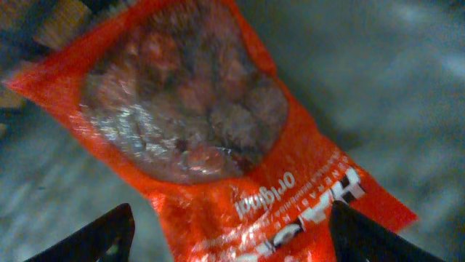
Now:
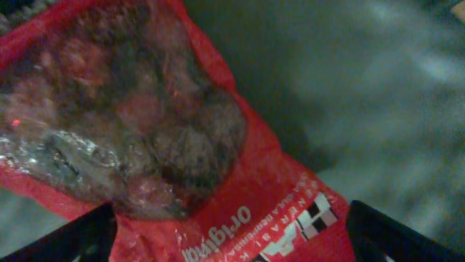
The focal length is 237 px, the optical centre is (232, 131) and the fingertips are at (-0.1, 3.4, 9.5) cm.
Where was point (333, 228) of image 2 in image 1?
[361, 201]
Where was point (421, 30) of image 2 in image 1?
[445, 30]
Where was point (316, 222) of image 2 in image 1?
[345, 194]
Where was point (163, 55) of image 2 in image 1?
[218, 46]
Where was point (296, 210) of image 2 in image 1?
[330, 180]
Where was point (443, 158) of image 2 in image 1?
[460, 148]
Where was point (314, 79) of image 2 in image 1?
[344, 71]
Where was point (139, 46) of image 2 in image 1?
[199, 38]
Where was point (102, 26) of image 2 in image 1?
[172, 22]
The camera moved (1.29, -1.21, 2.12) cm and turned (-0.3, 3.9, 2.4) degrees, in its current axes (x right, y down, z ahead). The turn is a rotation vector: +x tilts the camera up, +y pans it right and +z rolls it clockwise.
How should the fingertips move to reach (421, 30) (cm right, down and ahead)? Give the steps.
Match in image 1: (445, 30)
Lens distortion: small
Without the rotation = (445, 30) rotated by (0.3, -3.9, -2.4) degrees = (414, 26)
Shift in x = 414 - 421 = -7 px, too small to triangulate
Depth: about 11.3 cm
Right of the camera = (x - centre x) * depth / focal length = (421 - 232) * 11.3 / 237 = 9.0 cm
Down from the camera = (y - centre y) * depth / focal length = (30 - 131) * 11.3 / 237 = -4.8 cm
Offset = (right, down, depth) - fingertips = (9.0, -4.8, 11.3) - (-0.1, 3.4, 9.5) = (9.1, -8.2, 1.8) cm
Between the fingers? no
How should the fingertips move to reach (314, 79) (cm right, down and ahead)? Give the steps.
Match in image 1: (344, 71)
Lens distortion: small
Without the rotation = (344, 71) rotated by (0.3, -3.9, -2.4) degrees = (322, 67)
Shift in y = 67 - 79 = -12 px
Pixels from centre = 67 - 131 = -64 px
Depth = (focal length * move down - pixels from centre * move ahead) / shift = (237 * (-1.21) - (-64) * 2.12) / (-12) = (-286.77 - (-135.68)) / (-12) = -151.09 / (-12) = 12.6 cm
Right of the camera = (x - centre x) * depth / focal length = (314 - 232) * 12.6 / 237 = 4.4 cm
Down from the camera = (y - centre y) * depth / focal length = (79 - 131) * 12.6 / 237 = -2.8 cm
Offset = (right, down, depth) - fingertips = (4.4, -2.8, 12.6) - (-0.1, 3.4, 9.5) = (4.5, -6.2, 3.1) cm
Between the fingers? no
